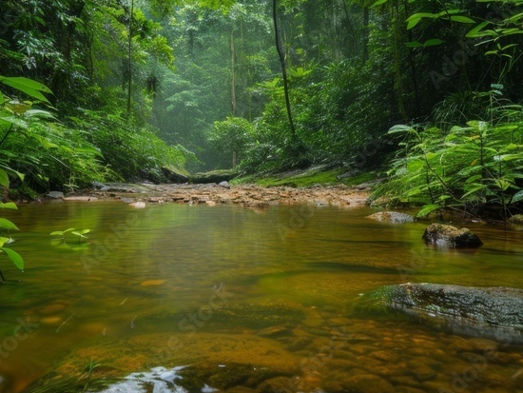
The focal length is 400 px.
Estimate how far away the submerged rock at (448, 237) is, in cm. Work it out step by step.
Edge pixels: (423, 232), (482, 241)
Actual span ≈ 37.0 cm
Span in the image = sqrt((482 - 423)^2 + (241 - 232)^2) = 60 px
Distance = focal length * actual span / span in the image = 400 * 37.0 / 60 = 246.7 cm
